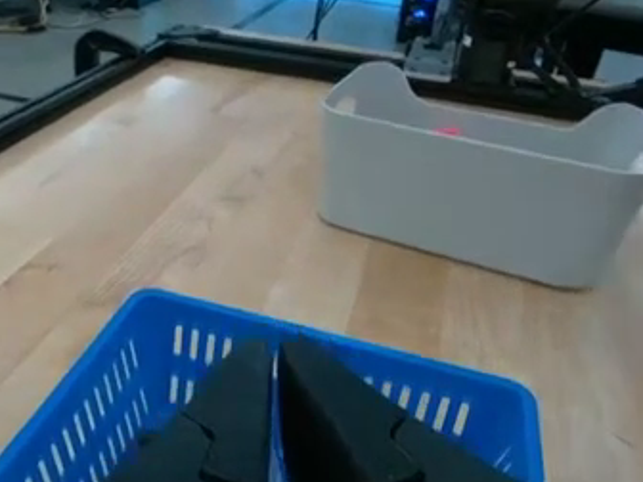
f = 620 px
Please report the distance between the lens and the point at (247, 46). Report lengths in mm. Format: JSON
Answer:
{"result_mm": 773}
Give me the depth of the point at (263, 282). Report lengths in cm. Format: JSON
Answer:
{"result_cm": 37.6}
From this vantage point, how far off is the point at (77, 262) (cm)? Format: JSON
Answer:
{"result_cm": 36.4}
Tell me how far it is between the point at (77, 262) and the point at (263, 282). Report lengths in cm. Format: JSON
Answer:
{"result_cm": 11.5}
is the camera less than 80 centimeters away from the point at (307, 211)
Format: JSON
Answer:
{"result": true}
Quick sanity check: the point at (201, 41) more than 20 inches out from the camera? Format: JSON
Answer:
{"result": true}
